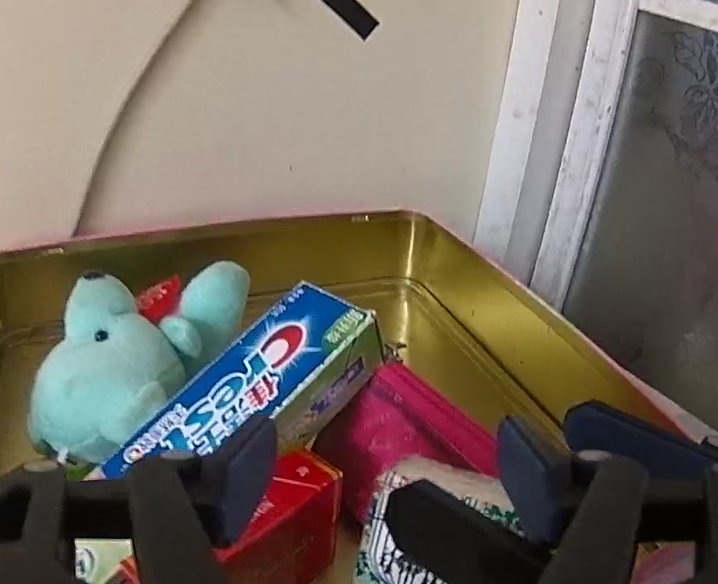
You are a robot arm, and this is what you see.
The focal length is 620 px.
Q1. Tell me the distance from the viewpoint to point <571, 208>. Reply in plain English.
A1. Roughly 0.550 m.

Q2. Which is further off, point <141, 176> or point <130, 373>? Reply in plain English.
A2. My answer is point <141, 176>.

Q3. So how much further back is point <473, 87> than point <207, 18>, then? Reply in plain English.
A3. Estimated 0.155 m.

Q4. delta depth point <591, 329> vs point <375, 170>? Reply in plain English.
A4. Point <591, 329> sits 0.088 m further back.

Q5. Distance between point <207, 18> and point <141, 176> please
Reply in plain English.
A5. Best guess: 0.110 m.

